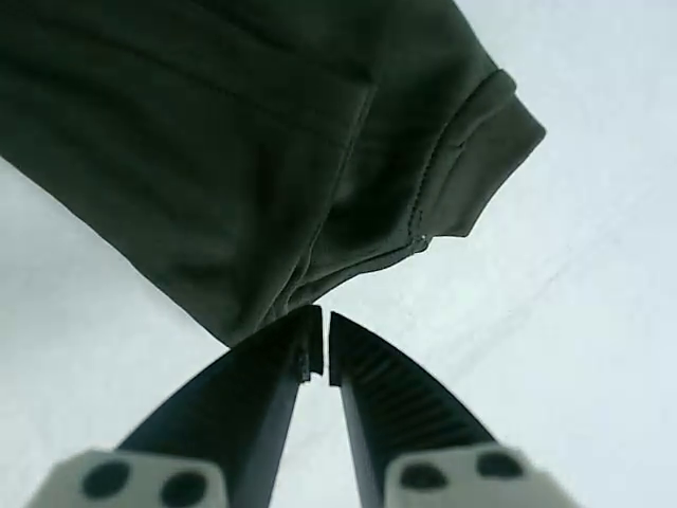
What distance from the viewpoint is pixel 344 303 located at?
0.182 metres

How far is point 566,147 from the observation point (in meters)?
0.193

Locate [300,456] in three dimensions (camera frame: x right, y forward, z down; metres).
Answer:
(-0.019, 0.193, 0.081)

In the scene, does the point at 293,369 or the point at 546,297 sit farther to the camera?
the point at 546,297

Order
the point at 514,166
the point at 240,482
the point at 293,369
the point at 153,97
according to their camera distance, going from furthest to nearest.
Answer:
1. the point at 514,166
2. the point at 153,97
3. the point at 293,369
4. the point at 240,482

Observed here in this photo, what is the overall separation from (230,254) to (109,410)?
7.0 centimetres

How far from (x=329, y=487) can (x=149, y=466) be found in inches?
5.69

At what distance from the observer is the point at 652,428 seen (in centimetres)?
24.9

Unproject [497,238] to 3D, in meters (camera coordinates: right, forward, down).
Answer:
(0.061, 0.195, -0.006)

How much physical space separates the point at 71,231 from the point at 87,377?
5.0 cm

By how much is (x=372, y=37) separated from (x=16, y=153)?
0.375ft

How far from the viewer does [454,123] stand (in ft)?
0.545

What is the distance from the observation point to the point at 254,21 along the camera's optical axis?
146 millimetres

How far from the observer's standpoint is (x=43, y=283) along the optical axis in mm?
151

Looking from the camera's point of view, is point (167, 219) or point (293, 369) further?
point (167, 219)

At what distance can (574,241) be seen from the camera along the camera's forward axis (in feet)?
0.675

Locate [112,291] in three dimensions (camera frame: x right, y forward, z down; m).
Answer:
(-0.078, 0.158, 0.012)

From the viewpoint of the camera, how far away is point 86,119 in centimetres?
14.1

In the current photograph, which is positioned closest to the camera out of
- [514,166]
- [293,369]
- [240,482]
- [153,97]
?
[240,482]

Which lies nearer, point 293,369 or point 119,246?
point 293,369

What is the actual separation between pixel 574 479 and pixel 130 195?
9.56 inches

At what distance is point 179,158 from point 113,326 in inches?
2.40

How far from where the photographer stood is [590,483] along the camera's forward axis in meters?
0.245
